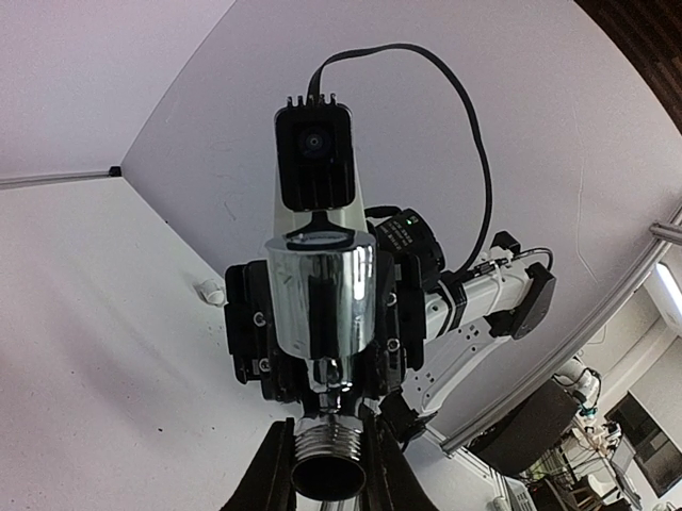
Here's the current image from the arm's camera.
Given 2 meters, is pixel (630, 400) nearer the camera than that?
No

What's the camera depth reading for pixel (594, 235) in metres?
Looks like 0.629 meters.

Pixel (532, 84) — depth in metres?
The camera is 0.587 meters from pixel (532, 84).

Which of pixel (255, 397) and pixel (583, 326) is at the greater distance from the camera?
The farther one is pixel (583, 326).

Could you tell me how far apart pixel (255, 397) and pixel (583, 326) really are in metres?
Around 0.695 meters, point to point.

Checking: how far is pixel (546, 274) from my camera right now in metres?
I'd estimate 0.356 meters.

